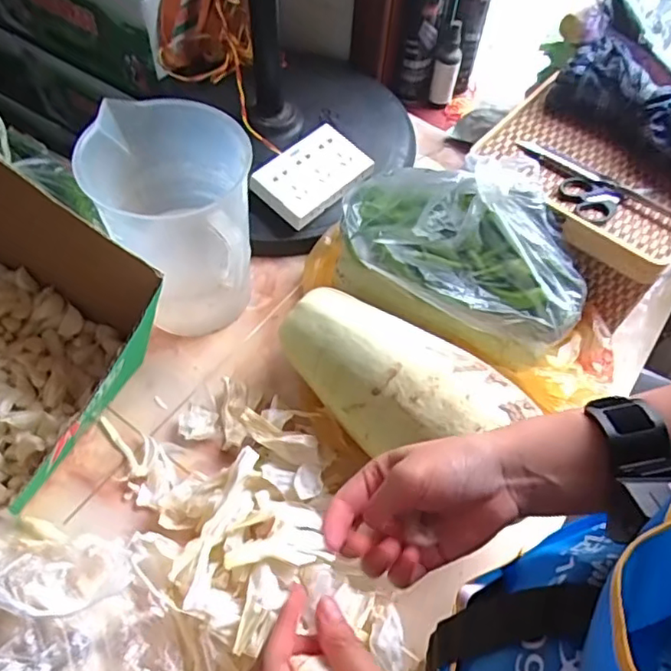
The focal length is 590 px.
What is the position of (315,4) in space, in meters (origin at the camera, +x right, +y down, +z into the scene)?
(-0.032, -0.515, 0.914)

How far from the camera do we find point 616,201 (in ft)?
2.046

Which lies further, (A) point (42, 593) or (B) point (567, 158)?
(B) point (567, 158)

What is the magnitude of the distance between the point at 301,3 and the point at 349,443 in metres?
0.706

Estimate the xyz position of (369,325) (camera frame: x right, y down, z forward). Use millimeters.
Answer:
(34, -10, 581)

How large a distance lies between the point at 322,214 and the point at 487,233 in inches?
9.31

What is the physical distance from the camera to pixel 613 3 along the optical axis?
0.724m

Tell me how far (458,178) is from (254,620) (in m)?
0.440

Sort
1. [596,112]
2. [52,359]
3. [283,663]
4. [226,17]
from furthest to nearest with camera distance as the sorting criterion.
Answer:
[226,17] → [596,112] → [52,359] → [283,663]

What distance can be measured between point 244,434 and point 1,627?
26.1 centimetres

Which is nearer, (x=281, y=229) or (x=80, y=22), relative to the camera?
(x=281, y=229)

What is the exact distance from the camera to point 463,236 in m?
0.602

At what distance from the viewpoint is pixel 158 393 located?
0.652 m

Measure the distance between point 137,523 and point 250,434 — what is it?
0.138 m

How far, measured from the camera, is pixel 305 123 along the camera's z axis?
840 millimetres

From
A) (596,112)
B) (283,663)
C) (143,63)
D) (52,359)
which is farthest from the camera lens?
(143,63)

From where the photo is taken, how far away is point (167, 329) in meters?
0.692

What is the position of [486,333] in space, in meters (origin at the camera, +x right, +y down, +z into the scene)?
(0.163, -0.002, 0.636)

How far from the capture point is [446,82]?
95.0cm

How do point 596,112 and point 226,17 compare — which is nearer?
point 596,112

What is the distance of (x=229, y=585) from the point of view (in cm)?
51.6

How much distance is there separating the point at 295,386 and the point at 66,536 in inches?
10.41

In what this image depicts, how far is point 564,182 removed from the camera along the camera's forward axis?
638mm
